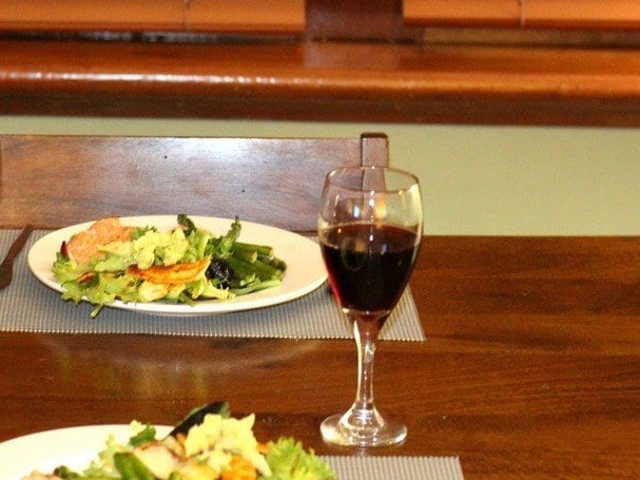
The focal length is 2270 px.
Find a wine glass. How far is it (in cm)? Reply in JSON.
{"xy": [369, 279], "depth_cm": 164.3}
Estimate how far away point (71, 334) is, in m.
1.876
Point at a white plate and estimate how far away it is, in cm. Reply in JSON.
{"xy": [76, 448], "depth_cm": 158.1}
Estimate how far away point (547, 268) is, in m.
2.089
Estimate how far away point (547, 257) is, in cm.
212.4
